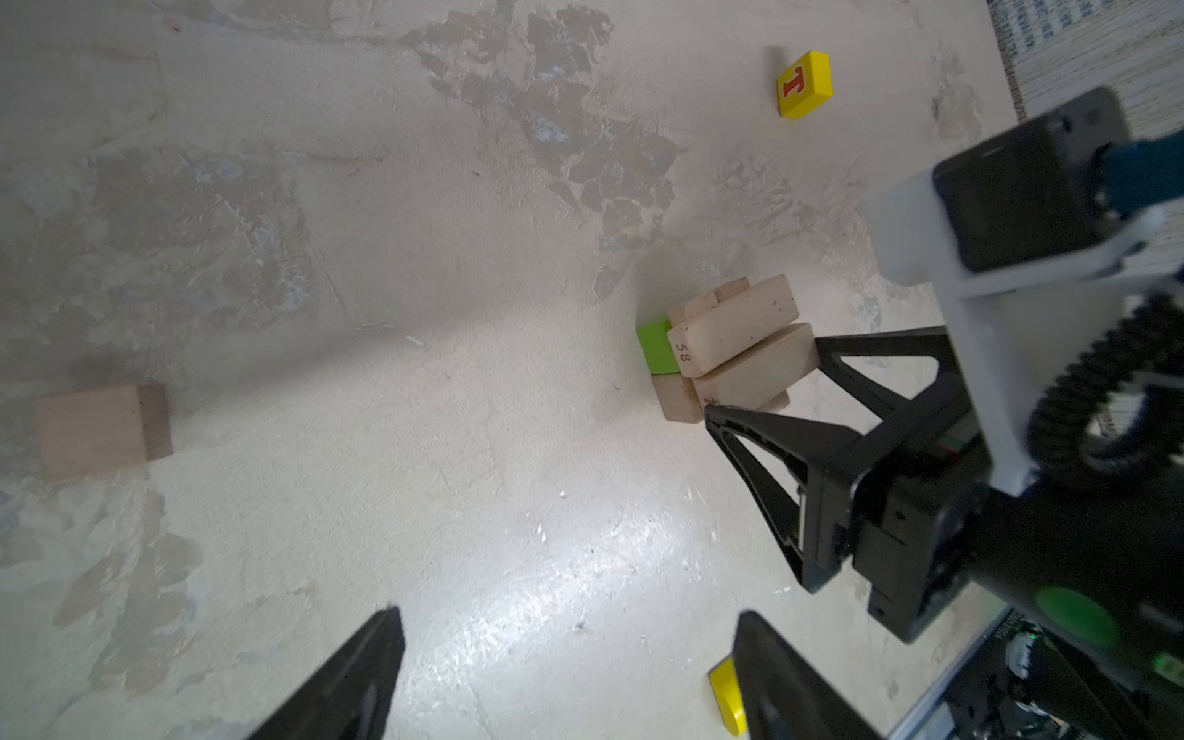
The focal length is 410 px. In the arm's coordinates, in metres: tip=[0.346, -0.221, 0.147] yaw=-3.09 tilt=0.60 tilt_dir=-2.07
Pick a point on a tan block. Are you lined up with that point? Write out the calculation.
Tan block: at (105, 427)
Spot straight below the gripper: (479, 468)
Gap right in the image ≈ -0.141 m
Gap up in the image ≈ 0.028 m
Image right, in the arm's axes = (cos(yaw), sin(yaw)) = (cos(-3.09), sin(-3.09)) = (-0.999, -0.052)
Image up, in the arm's axes = (-sin(yaw), cos(yaw)) = (0.052, -0.999)
Move = gap right * image right + gap up * image up = -0.141 * (-0.999, -0.052) + 0.028 * (0.052, -0.999) = (0.142, -0.021) m
New position = tip + move = (0.346, -0.221) + (0.142, -0.021) = (0.488, -0.242) m
Distance to move = sqrt(0.142^2 + (-0.021)^2) = 0.144 m
Lined up (within 0.02 m)? 0.144 >= 0.02, so no
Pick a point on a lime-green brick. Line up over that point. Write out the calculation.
Lime-green brick: at (651, 332)
Spot straight below the gripper: (479, 468)
Gap right in the image ≈ 0.100 m
Gap up in the image ≈ 0.070 m
Image right, in the arm's axes = (cos(yaw), sin(yaw)) = (cos(-3.09), sin(-3.09)) = (-0.999, -0.052)
Image up, in the arm's axes = (-sin(yaw), cos(yaw)) = (0.052, -0.999)
Move = gap right * image right + gap up * image up = 0.100 * (-0.999, -0.052) + 0.070 * (0.052, -0.999) = (-0.096, -0.075) m
New position = tip + move = (0.346, -0.221) + (-0.096, -0.075) = (0.250, -0.296) m
Distance to move = sqrt((-0.096)^2 + (-0.075)^2) = 0.122 m
Already lined up (within 0.02 m)? 0.122 >= 0.02, so no
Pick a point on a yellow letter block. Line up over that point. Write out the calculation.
Yellow letter block: at (803, 86)
Spot straight below the gripper: (479, 468)
Gap right in the image ≈ 0.227 m
Gap up in the image ≈ 0.240 m
Image right, in the arm's axes = (cos(yaw), sin(yaw)) = (cos(-3.09), sin(-3.09)) = (-0.999, -0.052)
Image up, in the arm's axes = (-sin(yaw), cos(yaw)) = (0.052, -0.999)
Move = gap right * image right + gap up * image up = 0.227 * (-0.999, -0.052) + 0.240 * (0.052, -0.999) = (-0.214, -0.252) m
New position = tip + move = (0.346, -0.221) + (-0.214, -0.252) = (0.132, -0.473) m
Distance to move = sqrt((-0.214)^2 + (-0.252)^2) = 0.331 m
Already lined up (within 0.02 m)? 0.331 >= 0.02, so no
